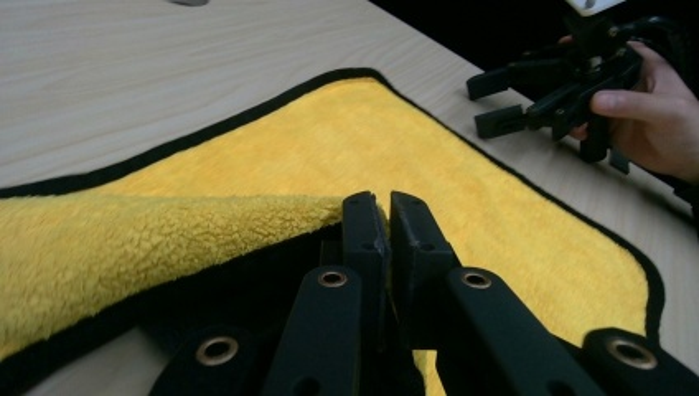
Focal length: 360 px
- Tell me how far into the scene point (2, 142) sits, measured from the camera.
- Maybe 180 mm.
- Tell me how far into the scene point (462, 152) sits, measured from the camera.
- Maybe 304 mm.
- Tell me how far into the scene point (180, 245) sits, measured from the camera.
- Maybe 115 mm.
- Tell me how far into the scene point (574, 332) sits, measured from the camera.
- Maybe 210 mm.
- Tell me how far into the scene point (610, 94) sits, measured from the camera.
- Maybe 275 mm.
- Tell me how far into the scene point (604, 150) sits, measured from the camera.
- Maybe 352 mm.
